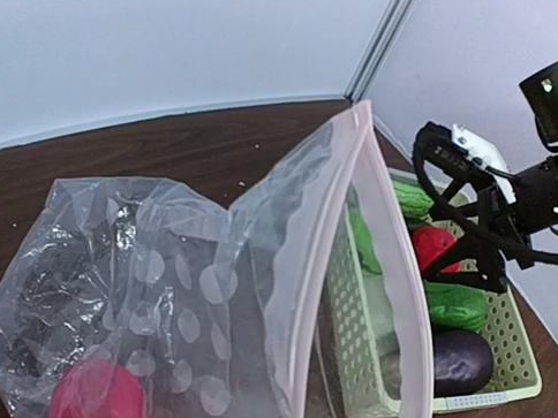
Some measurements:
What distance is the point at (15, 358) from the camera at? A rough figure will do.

Around 25 centimetres.

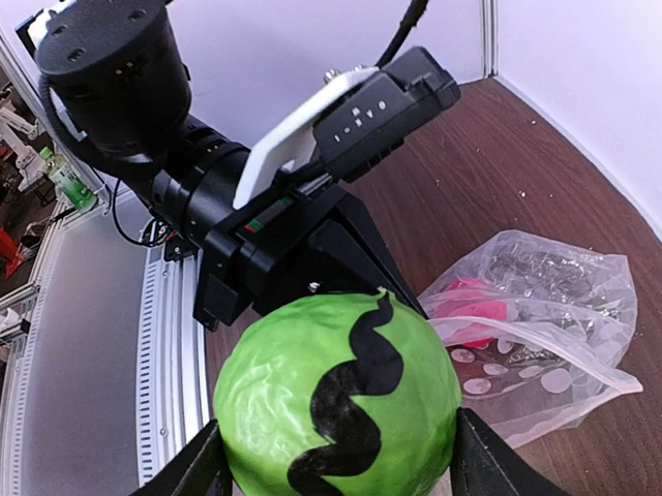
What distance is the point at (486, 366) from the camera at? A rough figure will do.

Around 34 centimetres.

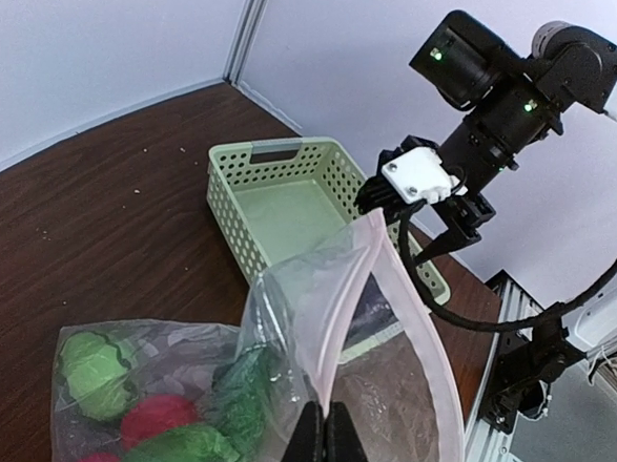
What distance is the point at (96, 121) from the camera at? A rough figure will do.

Around 49 centimetres.

